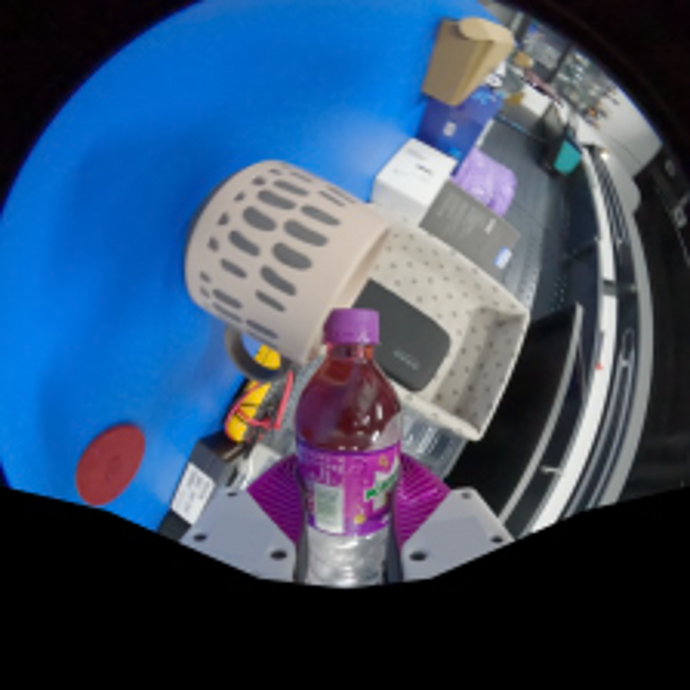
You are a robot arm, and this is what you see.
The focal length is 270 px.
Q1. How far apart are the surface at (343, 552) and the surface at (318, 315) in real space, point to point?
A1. 0.123 m

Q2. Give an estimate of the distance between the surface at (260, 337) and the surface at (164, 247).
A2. 0.069 m

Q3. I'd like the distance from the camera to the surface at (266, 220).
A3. 0.101 m

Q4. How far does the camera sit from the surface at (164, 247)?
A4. 0.103 m

